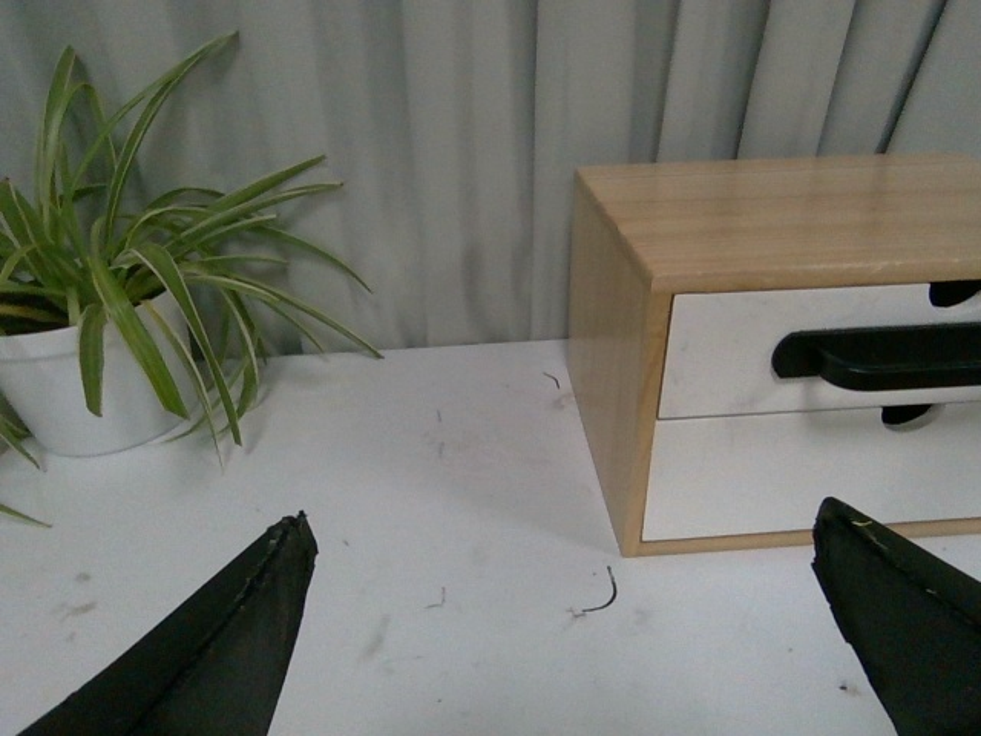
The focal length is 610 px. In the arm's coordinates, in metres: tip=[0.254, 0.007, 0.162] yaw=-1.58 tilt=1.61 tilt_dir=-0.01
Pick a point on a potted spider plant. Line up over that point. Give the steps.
Potted spider plant: at (92, 307)
Going straight down, the gripper lands: below the image
Gap right in the image ≈ -0.288 m
Gap up in the image ≈ 0.320 m
Image right, in the arm's axes = (cos(yaw), sin(yaw)) = (cos(-1.58), sin(-1.58)) = (-0.009, -1.000)
Image up, in the arm's axes = (-sin(yaw), cos(yaw)) = (1.000, -0.009)
Move = gap right × image right + gap up × image up = -0.288 × (-0.009, -1.000) + 0.320 × (1.000, -0.009) = (0.323, 0.285) m
Goal = tip + move = (0.254, 0.007) + (0.323, 0.285) = (0.577, 0.292) m
Distance to move = √(0.323² + 0.285²) = 0.431 m
Lined up before the move (within 0.02 m)? 0.431 ≥ 0.02, so no
